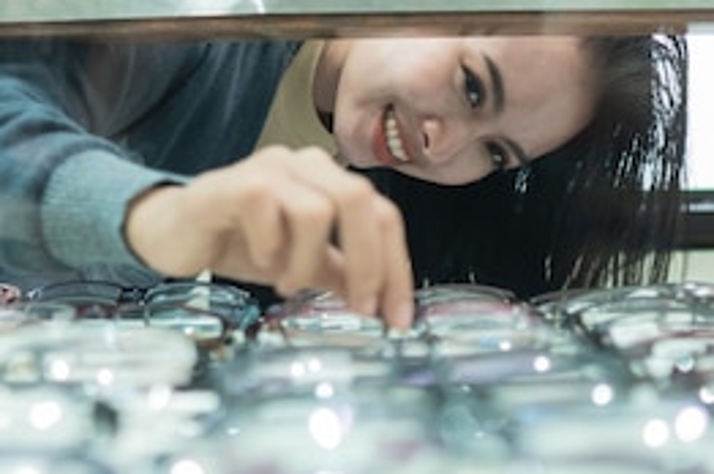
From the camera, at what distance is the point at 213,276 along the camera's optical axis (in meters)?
0.88

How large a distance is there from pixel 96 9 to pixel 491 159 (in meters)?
0.29

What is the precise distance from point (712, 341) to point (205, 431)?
306 millimetres

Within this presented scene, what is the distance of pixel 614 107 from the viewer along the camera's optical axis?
3.41 feet

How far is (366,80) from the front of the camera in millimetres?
963

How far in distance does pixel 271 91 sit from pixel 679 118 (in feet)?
1.11

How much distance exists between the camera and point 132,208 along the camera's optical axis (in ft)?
2.75

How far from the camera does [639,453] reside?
0.53 m

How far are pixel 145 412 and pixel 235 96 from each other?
0.42 metres

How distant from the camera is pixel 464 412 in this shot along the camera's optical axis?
594 mm

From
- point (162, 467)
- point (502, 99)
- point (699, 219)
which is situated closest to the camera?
point (162, 467)

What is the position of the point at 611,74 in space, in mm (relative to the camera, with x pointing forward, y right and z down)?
(1021, 186, -118)

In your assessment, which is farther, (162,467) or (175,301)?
(175,301)

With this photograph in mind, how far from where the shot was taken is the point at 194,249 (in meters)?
0.83

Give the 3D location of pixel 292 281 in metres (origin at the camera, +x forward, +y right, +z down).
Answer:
(0.80, -0.04, 0.03)

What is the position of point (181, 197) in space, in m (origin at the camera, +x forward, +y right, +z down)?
(0.83, -0.11, -0.02)

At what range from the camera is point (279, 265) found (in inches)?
31.7

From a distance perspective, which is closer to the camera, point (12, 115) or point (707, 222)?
point (12, 115)

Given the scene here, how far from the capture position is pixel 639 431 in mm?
558

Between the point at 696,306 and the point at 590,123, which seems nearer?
the point at 696,306

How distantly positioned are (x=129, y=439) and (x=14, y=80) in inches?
17.8

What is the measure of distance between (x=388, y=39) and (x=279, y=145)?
113 millimetres

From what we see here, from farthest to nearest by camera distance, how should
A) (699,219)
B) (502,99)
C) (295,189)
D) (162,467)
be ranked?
1. (699,219)
2. (502,99)
3. (295,189)
4. (162,467)
